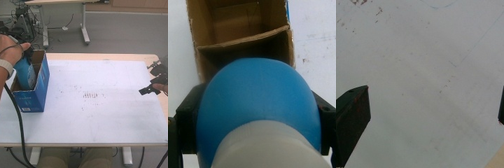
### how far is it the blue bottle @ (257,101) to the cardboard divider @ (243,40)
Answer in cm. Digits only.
9.9

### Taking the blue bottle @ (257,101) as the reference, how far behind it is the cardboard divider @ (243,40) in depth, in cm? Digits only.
8.3

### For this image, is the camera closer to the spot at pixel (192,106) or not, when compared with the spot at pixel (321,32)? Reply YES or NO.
YES

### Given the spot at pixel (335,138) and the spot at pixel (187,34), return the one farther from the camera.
spot at pixel (187,34)

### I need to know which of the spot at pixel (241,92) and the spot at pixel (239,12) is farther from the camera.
spot at pixel (239,12)

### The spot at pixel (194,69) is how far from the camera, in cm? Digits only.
31.8

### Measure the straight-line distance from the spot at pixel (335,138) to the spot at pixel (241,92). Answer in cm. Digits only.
5.1

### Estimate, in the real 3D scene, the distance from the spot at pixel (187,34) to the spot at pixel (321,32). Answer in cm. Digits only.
27.4

